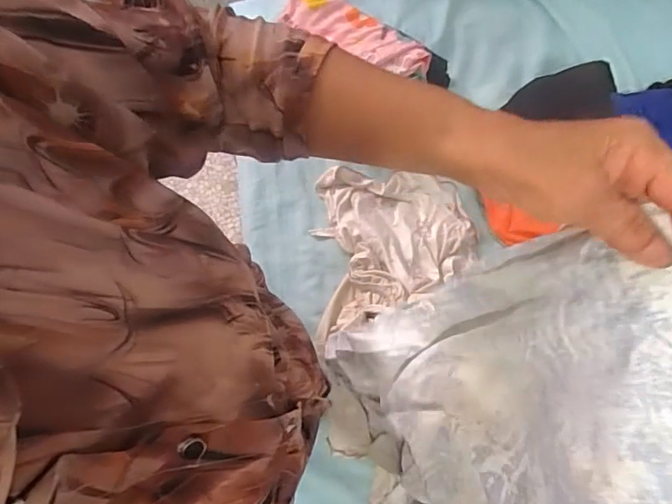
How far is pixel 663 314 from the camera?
25.7cm

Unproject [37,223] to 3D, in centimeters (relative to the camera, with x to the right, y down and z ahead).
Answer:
(-12.6, -1.2, 21.2)

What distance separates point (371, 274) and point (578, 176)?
598 mm

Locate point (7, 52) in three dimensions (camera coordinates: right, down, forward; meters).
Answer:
(-0.136, -0.082, 0.208)

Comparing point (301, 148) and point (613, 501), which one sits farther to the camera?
point (301, 148)

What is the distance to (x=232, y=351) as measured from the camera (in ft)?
0.959

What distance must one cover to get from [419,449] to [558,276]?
0.800ft

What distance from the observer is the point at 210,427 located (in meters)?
0.260

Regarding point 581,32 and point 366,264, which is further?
point 581,32

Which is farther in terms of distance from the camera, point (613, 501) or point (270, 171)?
point (270, 171)

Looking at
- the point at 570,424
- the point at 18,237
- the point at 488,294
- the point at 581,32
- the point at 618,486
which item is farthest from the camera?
the point at 581,32

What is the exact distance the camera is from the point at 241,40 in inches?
12.95

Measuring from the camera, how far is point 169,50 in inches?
11.85

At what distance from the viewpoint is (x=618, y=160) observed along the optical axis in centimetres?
24.7

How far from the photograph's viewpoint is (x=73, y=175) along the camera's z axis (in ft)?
0.788

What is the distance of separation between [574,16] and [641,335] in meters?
0.942

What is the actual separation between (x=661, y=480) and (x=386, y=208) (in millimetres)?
674

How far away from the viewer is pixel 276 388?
0.325 metres

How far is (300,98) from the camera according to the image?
1.068 ft

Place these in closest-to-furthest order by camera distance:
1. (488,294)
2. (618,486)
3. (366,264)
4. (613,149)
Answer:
1. (613,149)
2. (618,486)
3. (488,294)
4. (366,264)

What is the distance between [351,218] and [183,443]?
2.187 ft

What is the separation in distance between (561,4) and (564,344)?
916 mm

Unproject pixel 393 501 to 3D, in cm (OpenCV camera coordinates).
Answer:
(9.1, 39.4, 79.5)
